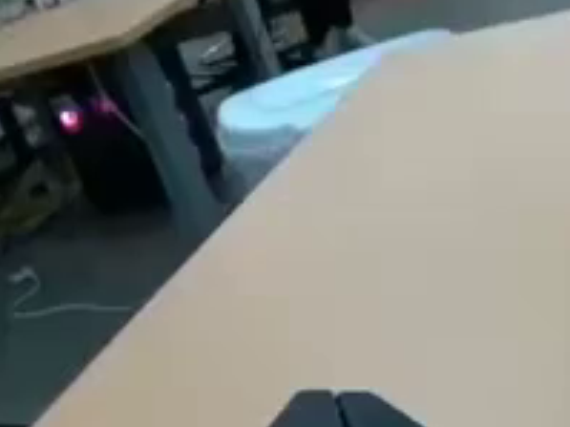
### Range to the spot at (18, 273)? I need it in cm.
About 282.9 cm.

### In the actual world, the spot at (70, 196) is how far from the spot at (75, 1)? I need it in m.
About 0.880 m.

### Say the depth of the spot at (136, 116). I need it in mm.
About 2372 mm.

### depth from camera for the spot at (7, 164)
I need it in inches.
About 130.4 in.

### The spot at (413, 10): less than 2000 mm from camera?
No.

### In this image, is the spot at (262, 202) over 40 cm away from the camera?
Yes.

